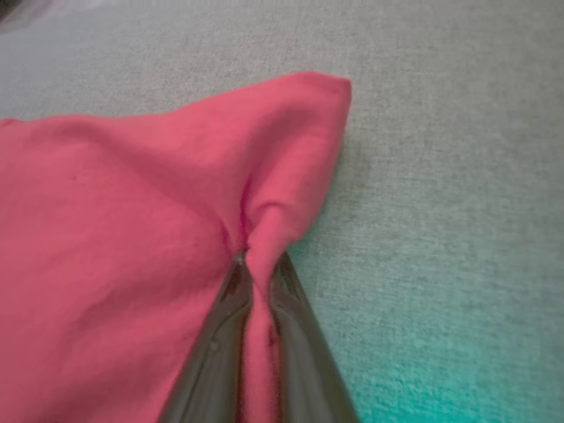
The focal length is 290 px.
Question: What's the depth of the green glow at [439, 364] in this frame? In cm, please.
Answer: 7.8 centimetres

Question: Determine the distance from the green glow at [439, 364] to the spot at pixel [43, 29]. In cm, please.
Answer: 40.9 centimetres

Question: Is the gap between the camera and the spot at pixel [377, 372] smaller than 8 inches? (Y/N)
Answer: Y

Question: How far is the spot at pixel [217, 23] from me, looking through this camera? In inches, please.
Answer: 7.5 inches

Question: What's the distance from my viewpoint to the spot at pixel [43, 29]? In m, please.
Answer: 0.274 metres

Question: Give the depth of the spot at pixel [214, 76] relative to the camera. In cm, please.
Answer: 15.6 centimetres

